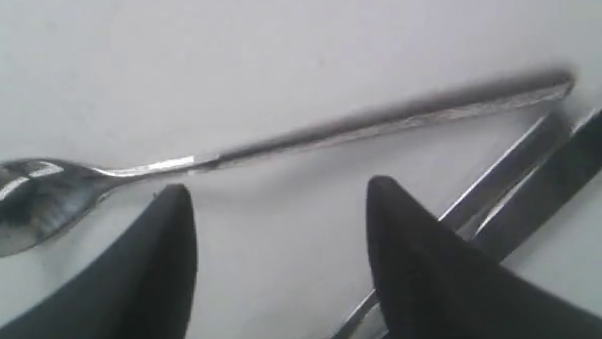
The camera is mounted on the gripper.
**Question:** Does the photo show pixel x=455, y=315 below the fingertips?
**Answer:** yes

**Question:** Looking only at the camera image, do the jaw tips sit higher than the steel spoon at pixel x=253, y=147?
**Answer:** no

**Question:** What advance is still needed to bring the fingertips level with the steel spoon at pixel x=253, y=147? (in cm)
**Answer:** 5 cm

